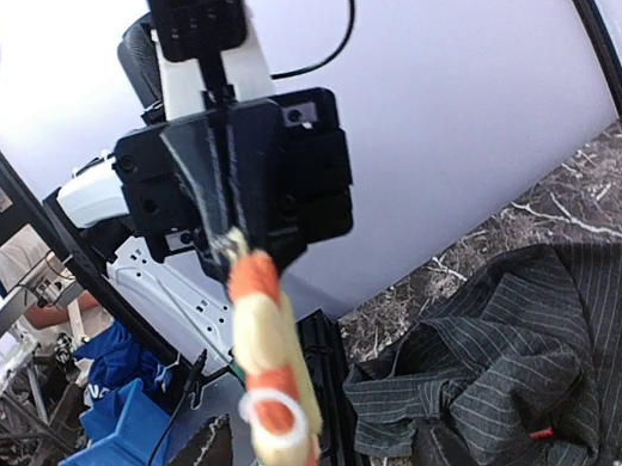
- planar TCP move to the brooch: left 5 mm, up 25 mm
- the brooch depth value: 67 mm
